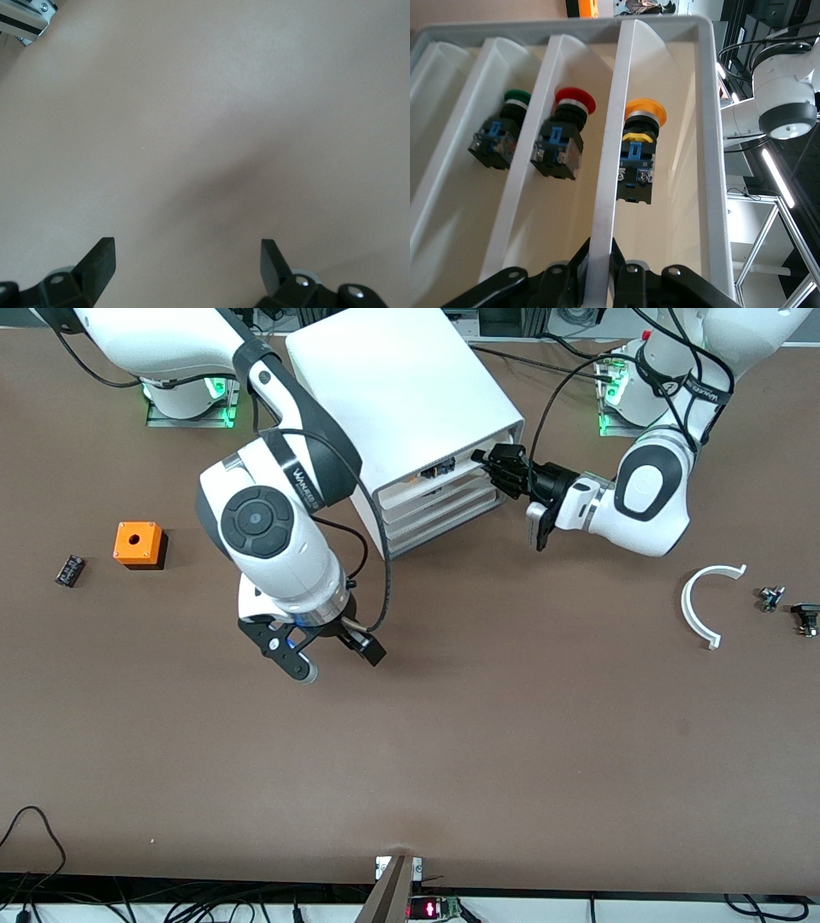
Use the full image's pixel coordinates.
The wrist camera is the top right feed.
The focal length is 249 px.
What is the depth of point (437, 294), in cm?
18.1
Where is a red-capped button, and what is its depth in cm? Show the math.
Location: (567, 130)
Endpoints: (551, 175), (575, 87)
Size in the image = √((575 - 551)² + (175 - 87)²) = 91 px
True size ≈ 7.9 cm
Distance = focal length · true size / size in the image = 249 · 7.9 / 91 = 21.6 cm
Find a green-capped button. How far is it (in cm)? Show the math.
Location: (503, 128)
Endpoints: (486, 166), (510, 89)
Size in the image = √((510 - 486)² + (166 - 89)²) = 81 px
True size ≈ 8.0 cm
Distance = focal length · true size / size in the image = 249 · 8.0 / 81 = 24.6 cm
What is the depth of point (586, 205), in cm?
23.2
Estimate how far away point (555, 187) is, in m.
0.213
